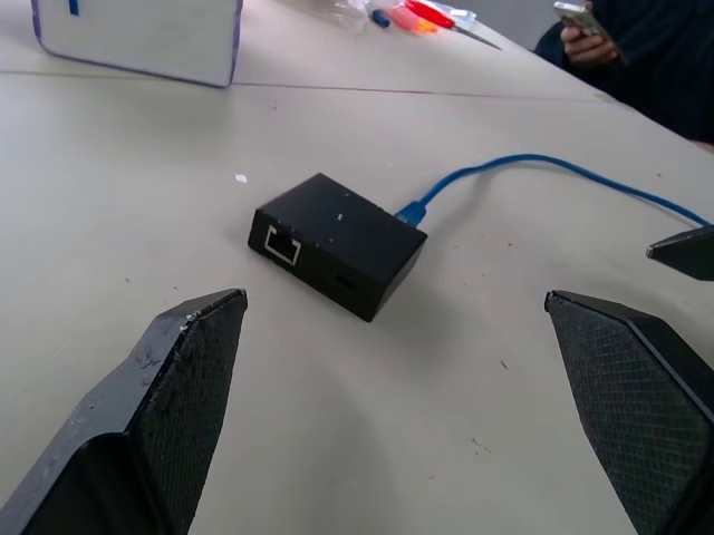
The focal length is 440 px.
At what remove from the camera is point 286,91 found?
284 millimetres

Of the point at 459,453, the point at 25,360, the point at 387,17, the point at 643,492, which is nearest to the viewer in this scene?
the point at 643,492

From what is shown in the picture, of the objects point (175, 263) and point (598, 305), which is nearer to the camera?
point (598, 305)

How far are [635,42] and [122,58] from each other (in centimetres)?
94.0

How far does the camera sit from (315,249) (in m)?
0.153

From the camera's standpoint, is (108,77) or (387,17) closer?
(108,77)

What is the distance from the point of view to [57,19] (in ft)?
0.690

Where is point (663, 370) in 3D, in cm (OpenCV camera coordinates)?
(4.5, 1.5, 6.4)

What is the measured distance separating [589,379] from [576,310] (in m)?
0.014

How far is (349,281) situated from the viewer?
0.506 feet

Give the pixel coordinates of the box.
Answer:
[338, 242]

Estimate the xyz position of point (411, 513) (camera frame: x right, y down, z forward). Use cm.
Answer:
(1.4, 6.3, 11.2)

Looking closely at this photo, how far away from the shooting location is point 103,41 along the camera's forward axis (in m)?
0.222

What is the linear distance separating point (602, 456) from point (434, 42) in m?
0.562

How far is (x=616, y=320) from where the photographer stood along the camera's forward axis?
0.246ft

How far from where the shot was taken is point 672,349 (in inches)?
2.63

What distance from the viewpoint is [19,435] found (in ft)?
0.307

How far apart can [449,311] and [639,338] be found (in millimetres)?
110

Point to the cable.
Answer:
(527, 158)
